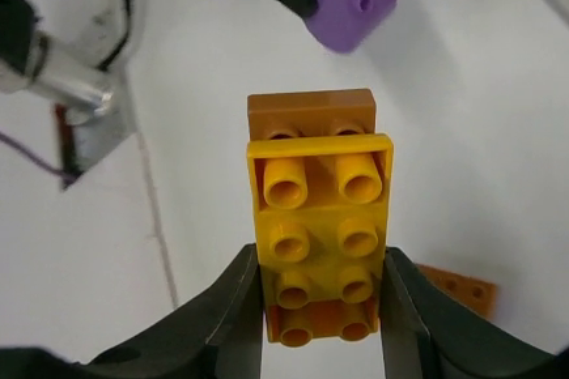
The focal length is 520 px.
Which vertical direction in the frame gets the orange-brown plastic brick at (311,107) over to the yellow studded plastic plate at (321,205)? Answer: down
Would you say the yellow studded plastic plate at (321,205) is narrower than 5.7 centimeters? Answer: yes
